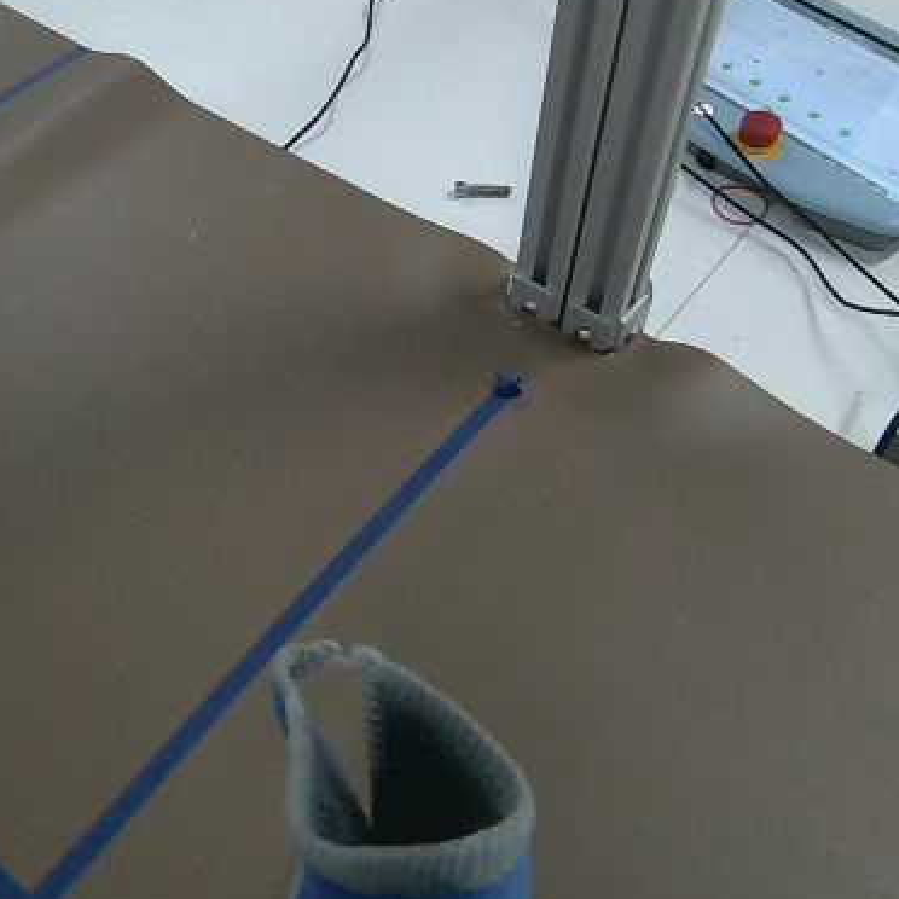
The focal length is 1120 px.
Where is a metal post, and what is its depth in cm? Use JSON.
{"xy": [629, 93], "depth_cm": 47.6}
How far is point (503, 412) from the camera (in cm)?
56.4
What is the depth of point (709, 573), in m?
0.50
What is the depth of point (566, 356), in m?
0.59
